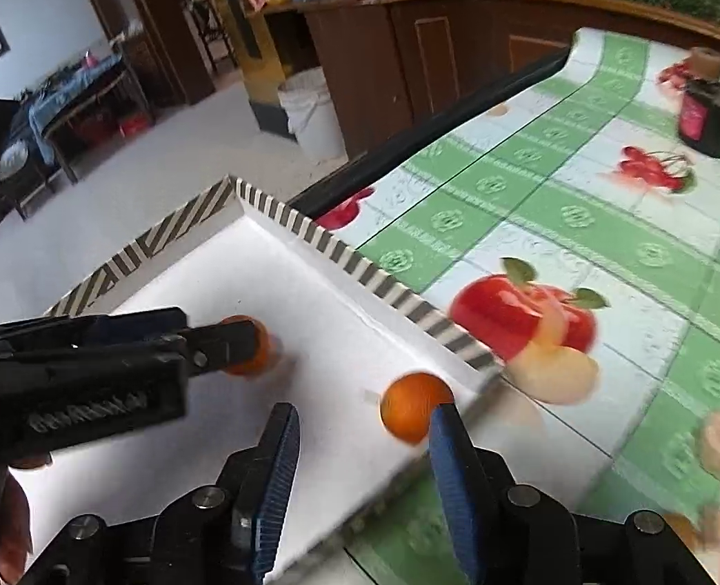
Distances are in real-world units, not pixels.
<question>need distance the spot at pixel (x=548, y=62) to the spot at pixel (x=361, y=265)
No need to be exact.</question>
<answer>42 cm</answer>
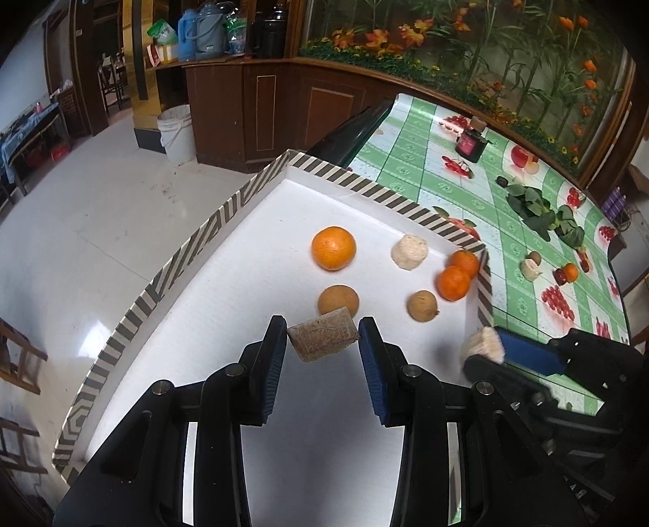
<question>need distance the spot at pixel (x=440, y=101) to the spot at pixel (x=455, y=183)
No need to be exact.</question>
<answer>93 cm</answer>
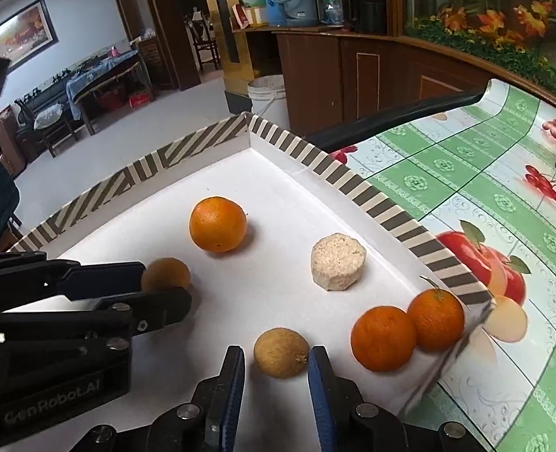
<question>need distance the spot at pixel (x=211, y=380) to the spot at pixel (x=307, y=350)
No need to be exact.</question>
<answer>5 cm</answer>
